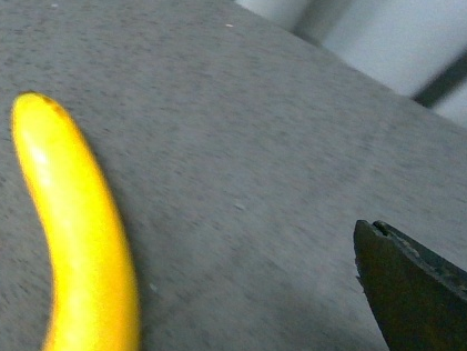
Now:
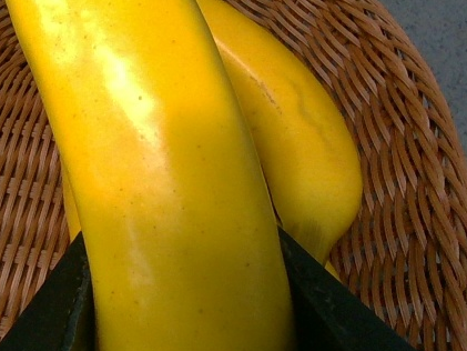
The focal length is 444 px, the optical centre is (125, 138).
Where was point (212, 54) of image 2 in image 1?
moved
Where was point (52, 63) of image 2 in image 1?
moved
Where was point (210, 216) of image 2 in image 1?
moved
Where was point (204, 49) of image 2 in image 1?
moved
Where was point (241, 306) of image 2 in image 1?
moved
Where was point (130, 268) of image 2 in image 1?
moved
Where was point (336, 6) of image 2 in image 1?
out of view
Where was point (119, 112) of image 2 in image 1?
moved
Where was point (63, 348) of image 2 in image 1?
on the gripper
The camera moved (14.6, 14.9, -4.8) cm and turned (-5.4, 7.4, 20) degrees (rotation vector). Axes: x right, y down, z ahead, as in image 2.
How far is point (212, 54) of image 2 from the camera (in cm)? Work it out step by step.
Same point in image 1: it moved, so can't triangulate
Depth by eye ≈ 8.1 cm
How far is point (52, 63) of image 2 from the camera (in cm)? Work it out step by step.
Same point in image 1: it moved, so can't triangulate
Depth by eye ≈ 7.9 cm
